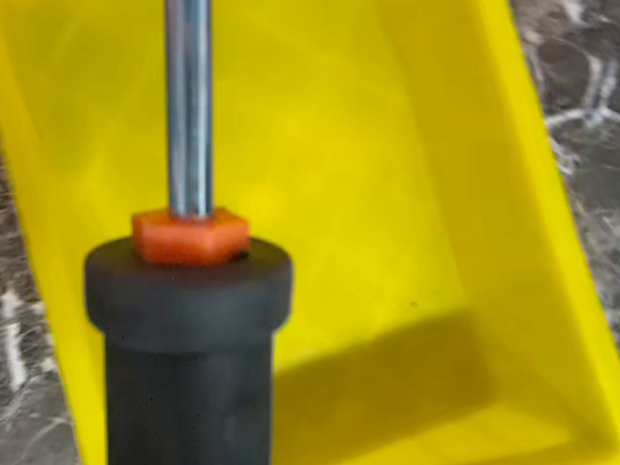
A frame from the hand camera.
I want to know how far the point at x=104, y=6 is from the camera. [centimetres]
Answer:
25.8
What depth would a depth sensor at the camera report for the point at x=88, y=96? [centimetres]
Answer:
25.5
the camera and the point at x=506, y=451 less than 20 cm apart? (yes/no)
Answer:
No
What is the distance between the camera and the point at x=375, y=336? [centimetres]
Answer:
28.6
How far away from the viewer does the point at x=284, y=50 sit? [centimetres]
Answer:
28.0
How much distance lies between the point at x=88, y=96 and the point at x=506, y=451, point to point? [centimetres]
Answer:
20.9
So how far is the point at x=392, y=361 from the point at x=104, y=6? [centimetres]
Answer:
19.1
